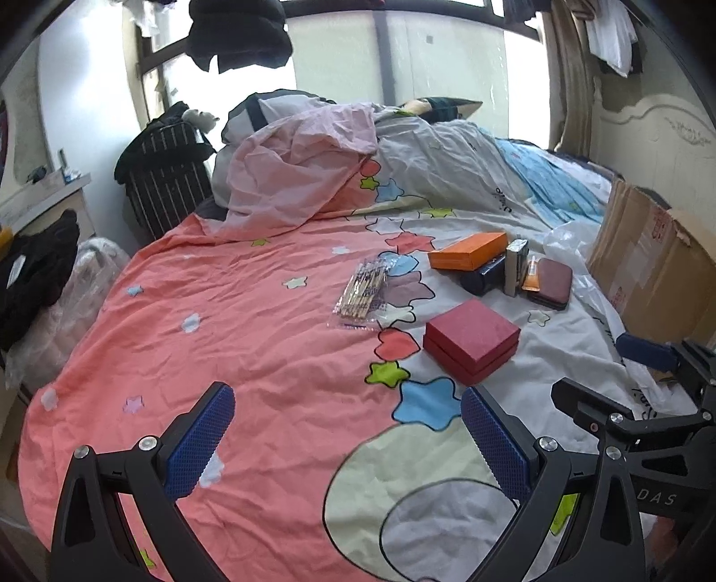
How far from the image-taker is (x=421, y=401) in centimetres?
22.2

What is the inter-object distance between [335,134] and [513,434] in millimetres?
573

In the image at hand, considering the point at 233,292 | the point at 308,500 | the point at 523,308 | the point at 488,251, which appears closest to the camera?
the point at 308,500

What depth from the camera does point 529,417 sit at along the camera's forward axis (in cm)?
19.1

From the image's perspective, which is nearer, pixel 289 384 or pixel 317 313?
pixel 289 384

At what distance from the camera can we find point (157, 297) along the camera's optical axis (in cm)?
36.5

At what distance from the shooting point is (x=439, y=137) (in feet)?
1.675

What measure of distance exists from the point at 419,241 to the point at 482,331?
24.0cm

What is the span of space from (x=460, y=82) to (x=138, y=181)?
150.7 cm

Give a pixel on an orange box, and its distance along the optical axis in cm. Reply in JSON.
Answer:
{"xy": [466, 251], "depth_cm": 30.7}

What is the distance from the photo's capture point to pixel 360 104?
544 mm

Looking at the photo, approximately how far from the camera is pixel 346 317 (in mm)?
309

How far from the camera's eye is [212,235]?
1.686 feet

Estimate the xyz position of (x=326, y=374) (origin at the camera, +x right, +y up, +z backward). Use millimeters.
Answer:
(-20, -62, -249)

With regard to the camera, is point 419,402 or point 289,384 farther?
point 289,384

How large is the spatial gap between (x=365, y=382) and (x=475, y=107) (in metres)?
1.093

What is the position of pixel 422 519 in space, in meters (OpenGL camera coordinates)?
(0.052, -0.150, -0.147)

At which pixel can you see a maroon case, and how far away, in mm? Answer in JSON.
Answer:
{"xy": [553, 282], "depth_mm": 296}

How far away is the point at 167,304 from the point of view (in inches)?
14.27

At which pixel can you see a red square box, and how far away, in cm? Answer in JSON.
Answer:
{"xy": [470, 340], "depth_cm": 21.7}

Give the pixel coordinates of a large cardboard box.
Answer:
(658, 263)

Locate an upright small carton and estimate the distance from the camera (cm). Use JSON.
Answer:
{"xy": [515, 265], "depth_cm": 28.2}

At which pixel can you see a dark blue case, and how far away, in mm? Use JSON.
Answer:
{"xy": [485, 274], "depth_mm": 296}
